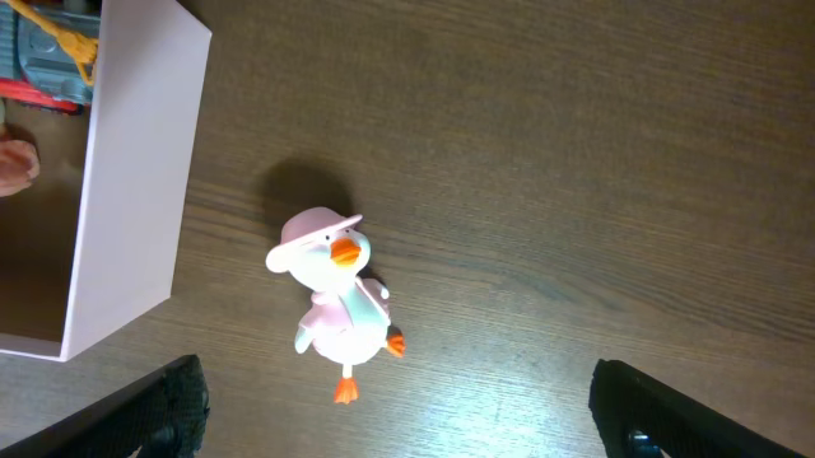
Input: Left or right of the claw is the plush duck at [321, 252]?
Output: Left.
Input: Distance from the jaw tips to the plush duck at [321, 252] along the approach axis? Use m. Roughly is fine.
Output: 0.15 m.
